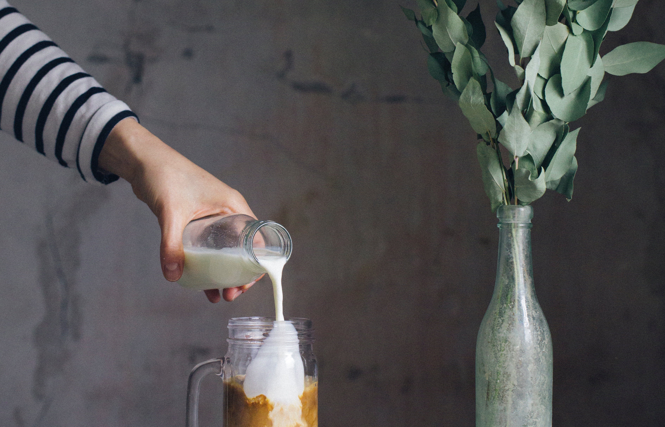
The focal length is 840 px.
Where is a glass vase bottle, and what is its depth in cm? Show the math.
Position in the image: (513, 338)
Edge pixels: (513, 426), (515, 207)
Apparent size = √((515 − 513)² + (426 − 207)²) = 219 px
Physical size ≈ 19.0 cm
Depth = focal length × physical size / apparent size = 840 × 19.0 / 219 = 72.9 cm
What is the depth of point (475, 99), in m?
0.753
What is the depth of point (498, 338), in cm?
72.8
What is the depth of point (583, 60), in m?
0.752
